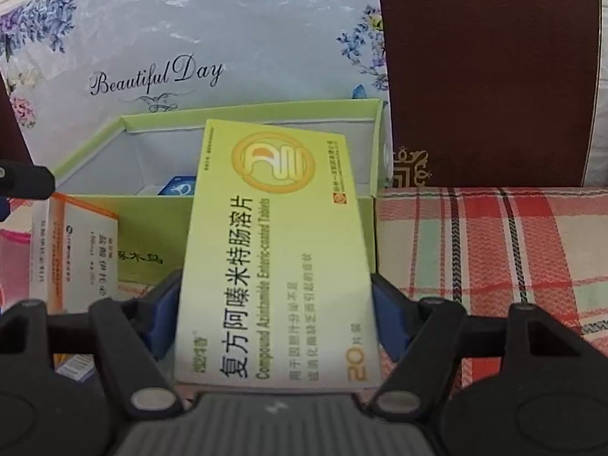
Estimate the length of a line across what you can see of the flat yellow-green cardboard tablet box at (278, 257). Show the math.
True size ≈ 5.9 cm
Edge pixels: (185, 251), (369, 264)
Size in pixels = √((369 - 185)² + (264 - 251)²) = 184 px
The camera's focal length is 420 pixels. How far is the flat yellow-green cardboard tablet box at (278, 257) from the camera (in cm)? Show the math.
Depth = focal length · true size / size in pixels = 420 · 5.9 / 184 = 13.5 cm
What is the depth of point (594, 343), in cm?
19.7
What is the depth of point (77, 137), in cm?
49.4
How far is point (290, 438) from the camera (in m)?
0.049
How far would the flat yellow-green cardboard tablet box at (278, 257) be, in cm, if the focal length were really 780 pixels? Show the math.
Depth = focal length · true size / size in pixels = 780 · 5.9 / 184 = 25.0 cm
